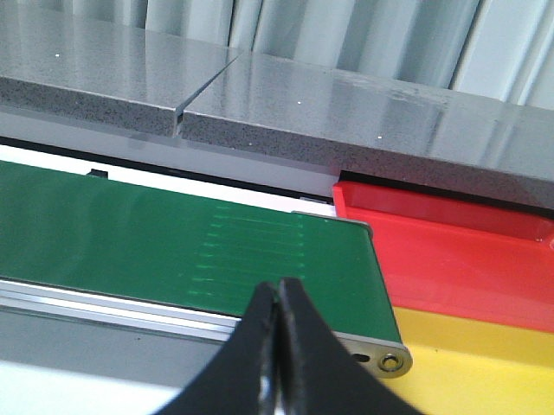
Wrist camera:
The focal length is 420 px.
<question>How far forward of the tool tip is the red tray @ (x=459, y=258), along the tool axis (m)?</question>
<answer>0.338 m</answer>
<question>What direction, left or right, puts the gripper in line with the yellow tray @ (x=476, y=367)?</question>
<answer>Right</answer>
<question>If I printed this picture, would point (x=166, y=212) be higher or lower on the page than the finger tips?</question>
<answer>Higher</answer>
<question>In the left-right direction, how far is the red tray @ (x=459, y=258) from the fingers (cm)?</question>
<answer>Right 21.3 cm</answer>
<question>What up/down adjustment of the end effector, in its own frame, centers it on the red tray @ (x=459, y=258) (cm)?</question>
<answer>Down 16.9 cm</answer>
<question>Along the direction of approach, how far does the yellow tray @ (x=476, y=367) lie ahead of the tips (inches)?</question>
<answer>6.8 in</answer>
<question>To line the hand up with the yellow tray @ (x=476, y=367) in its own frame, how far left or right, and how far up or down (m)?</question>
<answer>Right 0.160 m; down 0.178 m</answer>
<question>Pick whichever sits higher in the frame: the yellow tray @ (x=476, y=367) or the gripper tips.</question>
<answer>The gripper tips</answer>
